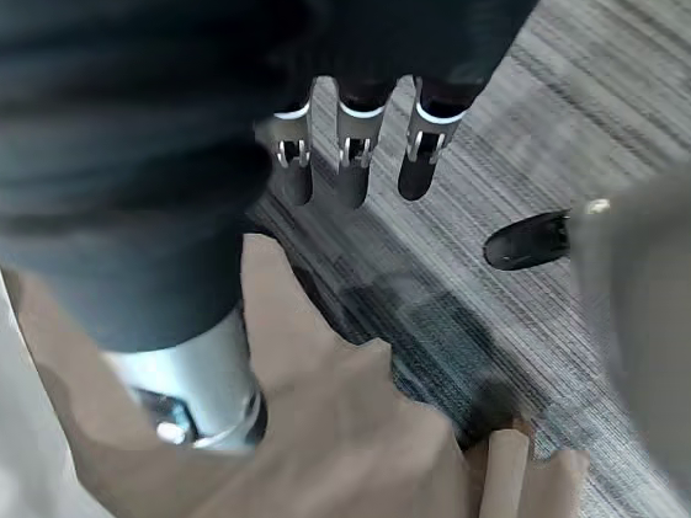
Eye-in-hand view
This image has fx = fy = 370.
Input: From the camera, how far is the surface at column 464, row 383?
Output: ~62.2 cm
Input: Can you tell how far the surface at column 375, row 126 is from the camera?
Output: ~15.9 cm
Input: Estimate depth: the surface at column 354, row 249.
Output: ~70.6 cm
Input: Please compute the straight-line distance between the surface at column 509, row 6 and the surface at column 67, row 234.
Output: ~7.7 cm
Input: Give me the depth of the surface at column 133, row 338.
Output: ~5.9 cm
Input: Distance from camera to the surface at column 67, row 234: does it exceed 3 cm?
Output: Yes
